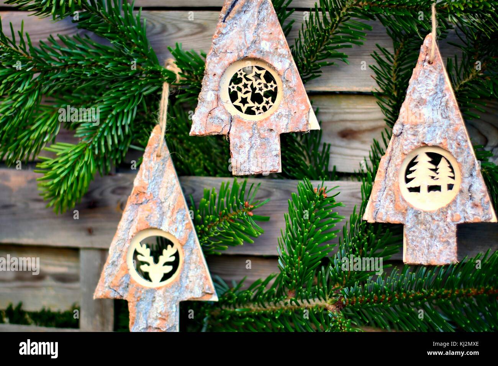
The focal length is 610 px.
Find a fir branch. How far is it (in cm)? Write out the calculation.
Pixel: (306, 236)
Edge pixels: (290, 296), (322, 182)
Span in pixels = √((322 − 290)² + (296 − 182)²) = 118 px
True span ≈ 7.8 cm
Depth = focal length × true span / span in pixels = 610 × 7.8 / 118 = 40.3 cm
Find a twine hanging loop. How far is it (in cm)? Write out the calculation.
Pixel: (164, 101)
Edge pixels: (158, 156), (172, 59)
Span in pixels = √((172 − 158)² + (156 − 59)²) = 98 px
True span ≈ 6.7 cm
Depth = focal length × true span / span in pixels = 610 × 6.7 / 98 = 41.7 cm
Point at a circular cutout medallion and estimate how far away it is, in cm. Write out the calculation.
Pixel: (251, 89)
Edge pixels: (223, 75), (279, 103)
Span in pixels = √((279 − 223)² + (103 − 75)²) = 63 px
True span ≈ 4.1 cm
Depth = focal length × true span / span in pixels = 610 × 4.1 / 63 = 39.7 cm
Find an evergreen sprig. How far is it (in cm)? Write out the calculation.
Pixel: (227, 216)
Edge pixels: (200, 241), (260, 184)
Span in pixels = √((260 − 200)² + (241 − 184)²) = 83 px
True span ≈ 5.6 cm
Depth = focal length × true span / span in pixels = 610 × 5.6 / 83 = 41.2 cm
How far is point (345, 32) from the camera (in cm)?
39.8
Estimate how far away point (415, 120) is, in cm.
38.1
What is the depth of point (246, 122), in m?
0.392
